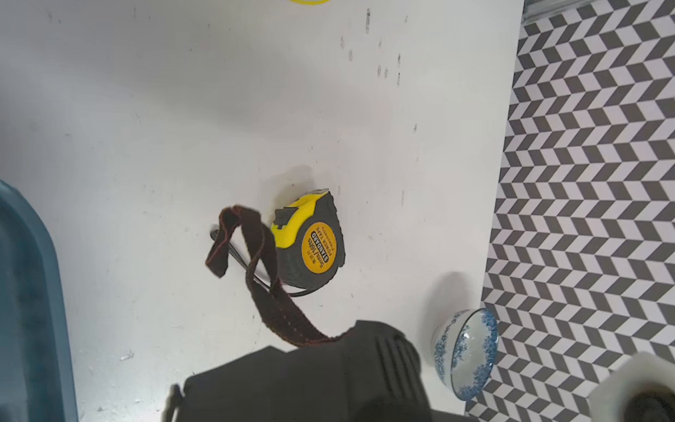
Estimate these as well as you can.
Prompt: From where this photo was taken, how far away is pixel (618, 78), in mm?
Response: 571 mm.

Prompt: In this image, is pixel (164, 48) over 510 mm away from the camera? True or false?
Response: False.

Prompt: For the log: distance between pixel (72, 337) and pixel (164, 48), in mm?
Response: 198 mm.

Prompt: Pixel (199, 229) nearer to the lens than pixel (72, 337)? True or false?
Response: False.

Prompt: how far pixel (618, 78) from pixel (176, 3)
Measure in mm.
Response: 606 mm.

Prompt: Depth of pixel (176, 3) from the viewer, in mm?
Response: 277 mm.

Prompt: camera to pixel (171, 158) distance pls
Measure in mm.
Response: 276 mm.

